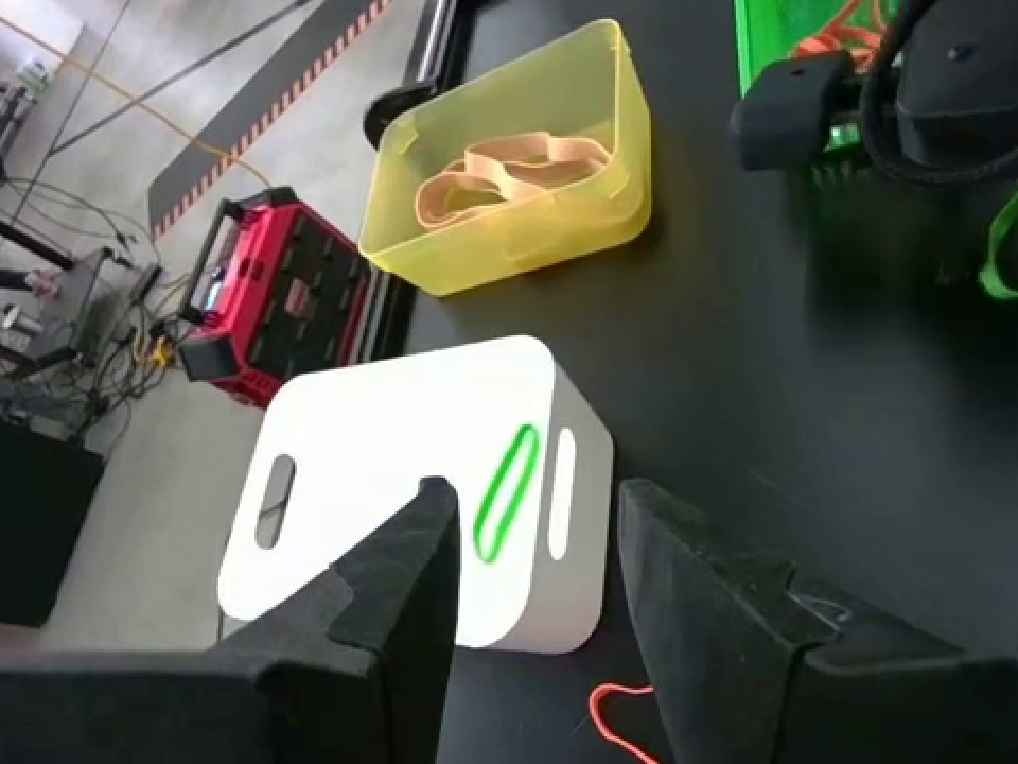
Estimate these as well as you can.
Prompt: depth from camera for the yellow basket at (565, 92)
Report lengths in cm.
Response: 45.2cm

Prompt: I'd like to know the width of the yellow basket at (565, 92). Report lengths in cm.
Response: 19.5cm

